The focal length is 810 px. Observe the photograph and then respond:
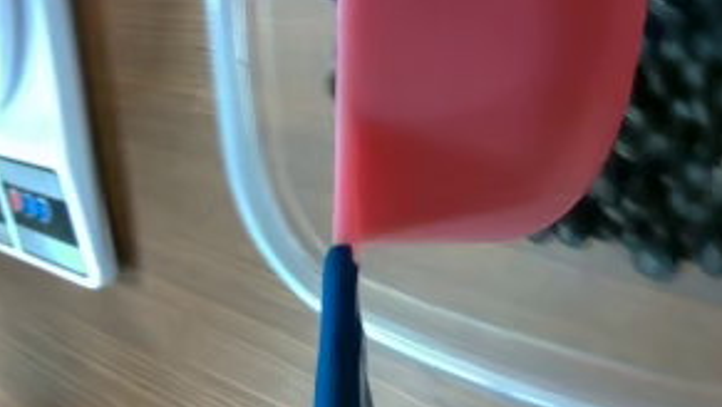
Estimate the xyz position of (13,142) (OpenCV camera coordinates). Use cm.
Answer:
(-16.2, -2.8, 37.2)

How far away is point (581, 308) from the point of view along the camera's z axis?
0.740 ft

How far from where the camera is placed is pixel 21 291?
1.556 ft

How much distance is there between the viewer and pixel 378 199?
9.8 centimetres

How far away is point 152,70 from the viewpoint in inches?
12.83

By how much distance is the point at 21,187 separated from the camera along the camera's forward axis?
386mm

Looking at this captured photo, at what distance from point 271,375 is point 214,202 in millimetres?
75

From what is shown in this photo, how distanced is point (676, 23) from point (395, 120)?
0.090 metres

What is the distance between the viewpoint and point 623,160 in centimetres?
17.6

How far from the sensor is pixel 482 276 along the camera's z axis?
9.56 inches

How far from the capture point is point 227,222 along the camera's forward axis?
322 millimetres

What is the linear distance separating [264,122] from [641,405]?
101 mm

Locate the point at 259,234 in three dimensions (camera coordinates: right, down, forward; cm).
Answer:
(-2.4, 0.7, 18.9)

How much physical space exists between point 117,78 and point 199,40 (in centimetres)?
6.2

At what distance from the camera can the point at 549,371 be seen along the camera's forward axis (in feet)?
0.509

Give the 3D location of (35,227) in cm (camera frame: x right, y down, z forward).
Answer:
(-16.0, 1.2, 39.4)

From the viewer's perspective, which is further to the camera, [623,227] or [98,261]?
[98,261]

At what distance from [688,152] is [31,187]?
30.8 centimetres
